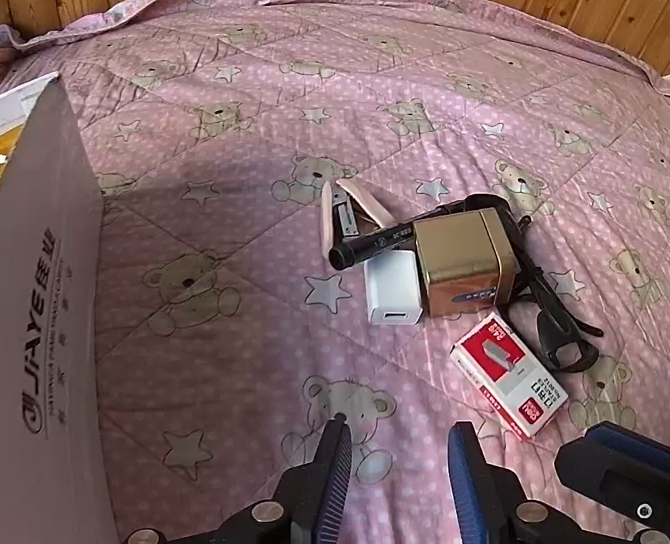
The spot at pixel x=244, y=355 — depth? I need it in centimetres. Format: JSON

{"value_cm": 23.4}

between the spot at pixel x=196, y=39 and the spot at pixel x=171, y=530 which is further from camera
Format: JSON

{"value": "spot at pixel x=196, y=39"}

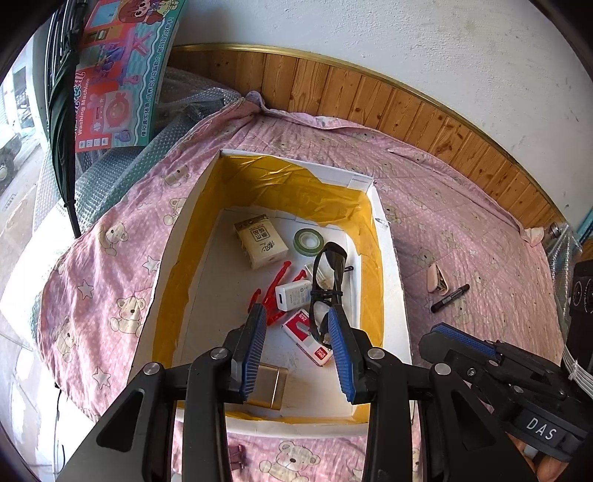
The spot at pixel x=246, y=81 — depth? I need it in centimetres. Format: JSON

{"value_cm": 54.3}

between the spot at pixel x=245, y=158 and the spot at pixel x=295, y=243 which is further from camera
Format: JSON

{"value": "spot at pixel x=295, y=243"}

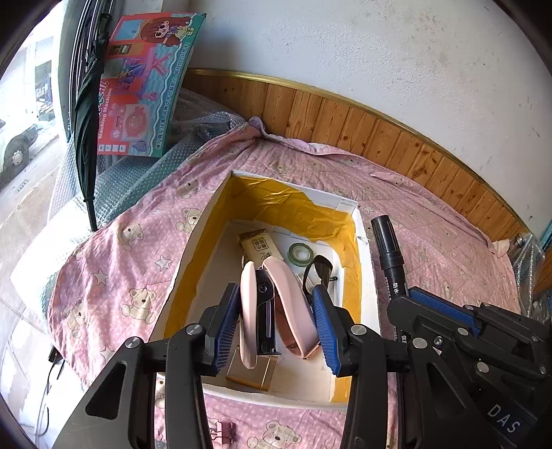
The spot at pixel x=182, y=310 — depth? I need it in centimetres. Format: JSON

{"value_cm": 23.1}

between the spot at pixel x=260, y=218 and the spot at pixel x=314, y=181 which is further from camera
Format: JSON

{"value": "spot at pixel x=314, y=181"}

